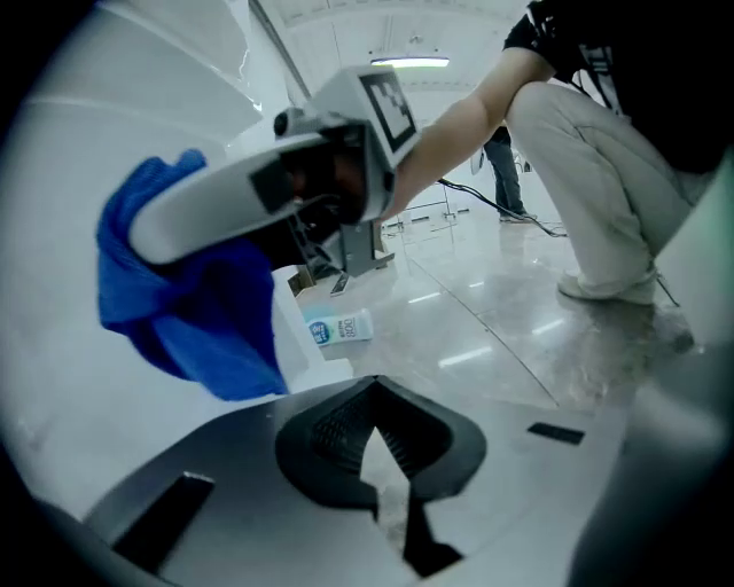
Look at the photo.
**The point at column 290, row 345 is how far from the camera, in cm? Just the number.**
20

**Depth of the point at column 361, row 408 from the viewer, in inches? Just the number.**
3

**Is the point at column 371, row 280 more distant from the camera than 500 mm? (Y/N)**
Y

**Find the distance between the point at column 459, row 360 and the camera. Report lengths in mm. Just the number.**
249

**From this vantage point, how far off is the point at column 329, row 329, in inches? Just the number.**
14

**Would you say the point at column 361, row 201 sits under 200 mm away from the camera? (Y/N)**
Y

